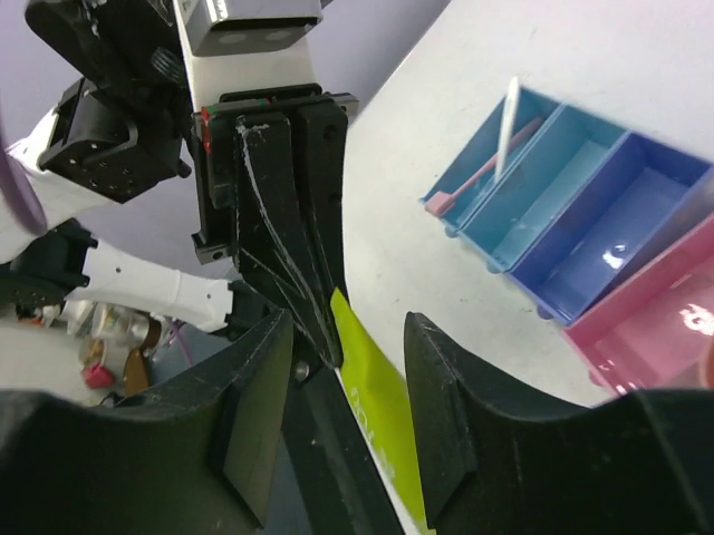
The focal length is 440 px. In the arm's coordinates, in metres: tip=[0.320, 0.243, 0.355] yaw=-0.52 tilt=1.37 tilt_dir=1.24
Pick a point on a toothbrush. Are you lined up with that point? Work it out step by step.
Toothbrush: at (507, 128)
Where the gripper would land if lowered vertically: (613, 409)
Offset right in the picture ≈ -0.026 m
Offset up in the picture ≈ 0.294 m
Picture right, in the arm's axes = (cos(yaw), sin(yaw)) = (cos(-0.52), sin(-0.52)) = (0.868, -0.497)
Picture up, in the arm's axes = (-sin(yaw), cos(yaw)) = (0.497, 0.868)
Move = offset right · picture right + offset up · picture up = -0.026 · (0.868, -0.497) + 0.294 · (0.497, 0.868) = (0.124, 0.268) m
Target = tip + move = (0.320, 0.243) + (0.124, 0.268) = (0.444, 0.511) m
Length of the move = √(0.124² + 0.268²) = 0.295 m
Lined up (within 0.02 m)? 0.295 ≥ 0.02, so no
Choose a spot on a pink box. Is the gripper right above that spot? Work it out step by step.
Pink box: at (657, 324)
Where the gripper would land if lowered vertically: (613, 409)
Offset right in the picture ≈ 0.051 m
Offset up in the picture ≈ 0.067 m
Picture right, in the arm's axes = (cos(yaw), sin(yaw)) = (cos(-0.52), sin(-0.52)) = (0.868, -0.497)
Picture up, in the arm's axes = (-sin(yaw), cos(yaw)) = (0.497, 0.868)
Move = offset right · picture right + offset up · picture up = 0.051 · (0.868, -0.497) + 0.067 · (0.497, 0.868) = (0.078, 0.033) m
Target = tip + move = (0.320, 0.243) + (0.078, 0.033) = (0.398, 0.276) m
Length of the move = √(0.078² + 0.033²) = 0.085 m
Lined up (within 0.02 m)? 0.085 ≥ 0.02, so no
